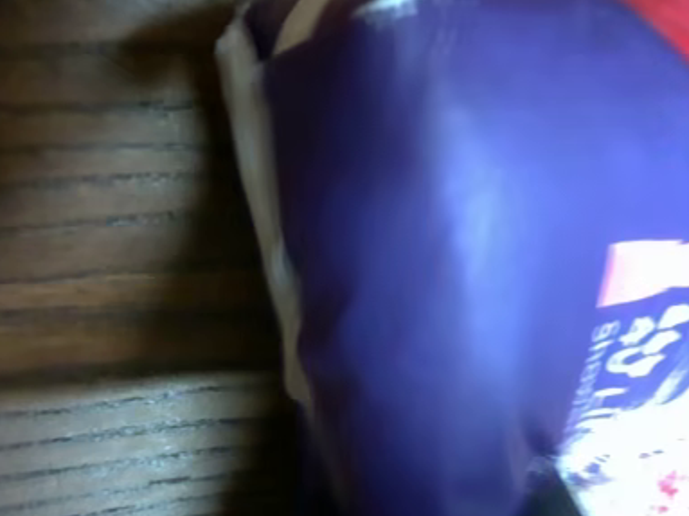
What depth does the camera see the spot at pixel 279,457 at? Report lengths in m. Just the number. 0.113
Would you say the spot at pixel 184,281 or the spot at pixel 439,504 is farther from the camera? spot at pixel 184,281
distance camera the spot at pixel 87,227
Report lengths in m. Just the number. 0.087
